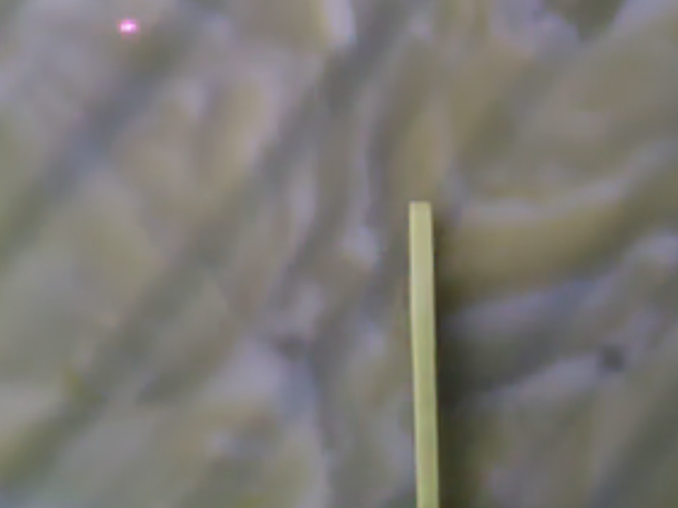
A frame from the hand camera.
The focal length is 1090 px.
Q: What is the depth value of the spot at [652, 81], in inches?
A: 10.6
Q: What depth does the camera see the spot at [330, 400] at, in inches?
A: 10.7
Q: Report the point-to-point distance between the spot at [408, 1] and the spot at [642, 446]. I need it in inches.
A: 5.0
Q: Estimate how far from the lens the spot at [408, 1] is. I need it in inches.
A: 10.8
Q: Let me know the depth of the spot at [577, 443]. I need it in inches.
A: 10.6
